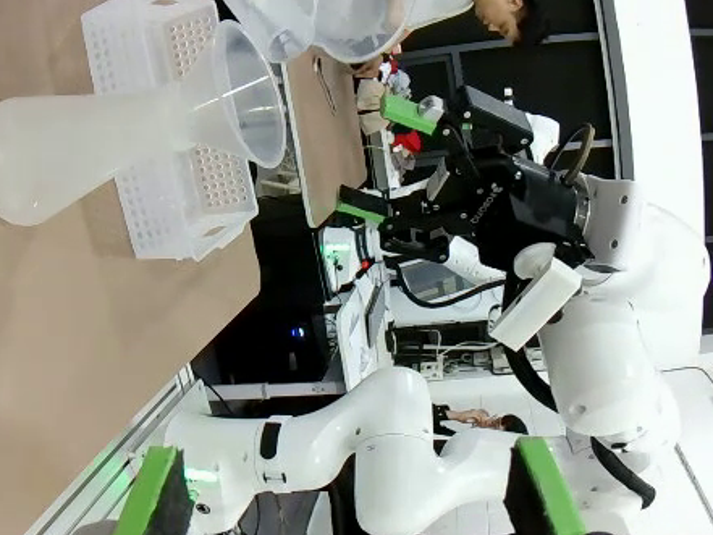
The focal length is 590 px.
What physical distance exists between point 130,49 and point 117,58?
18 mm

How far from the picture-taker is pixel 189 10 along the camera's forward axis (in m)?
0.64

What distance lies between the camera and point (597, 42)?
4.13 m

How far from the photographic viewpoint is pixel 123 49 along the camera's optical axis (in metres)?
0.51

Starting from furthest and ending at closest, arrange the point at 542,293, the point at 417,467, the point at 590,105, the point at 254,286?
1. the point at 590,105
2. the point at 254,286
3. the point at 417,467
4. the point at 542,293

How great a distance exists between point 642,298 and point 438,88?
426.1 centimetres

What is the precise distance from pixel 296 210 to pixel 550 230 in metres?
1.71

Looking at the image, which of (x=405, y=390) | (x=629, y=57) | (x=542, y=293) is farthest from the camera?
(x=629, y=57)

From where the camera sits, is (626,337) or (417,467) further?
(417,467)

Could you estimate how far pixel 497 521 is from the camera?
3.10m

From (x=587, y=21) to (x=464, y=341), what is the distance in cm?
270.3

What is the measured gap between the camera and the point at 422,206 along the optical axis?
1.436ft

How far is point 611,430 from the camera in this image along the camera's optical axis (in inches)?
18.33

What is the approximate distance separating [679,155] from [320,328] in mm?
3130

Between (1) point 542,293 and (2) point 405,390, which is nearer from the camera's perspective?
(1) point 542,293

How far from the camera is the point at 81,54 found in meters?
0.51

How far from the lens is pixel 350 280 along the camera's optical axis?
1.98 metres

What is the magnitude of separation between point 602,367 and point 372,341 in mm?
1871

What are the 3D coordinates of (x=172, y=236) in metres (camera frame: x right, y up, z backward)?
(-0.184, 0.032, -0.566)

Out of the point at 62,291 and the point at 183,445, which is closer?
the point at 62,291

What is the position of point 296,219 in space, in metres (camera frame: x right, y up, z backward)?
(-0.204, 0.166, -1.988)

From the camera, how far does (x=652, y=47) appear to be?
383.4cm

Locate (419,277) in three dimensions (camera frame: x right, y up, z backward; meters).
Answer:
(0.300, -0.045, -2.775)
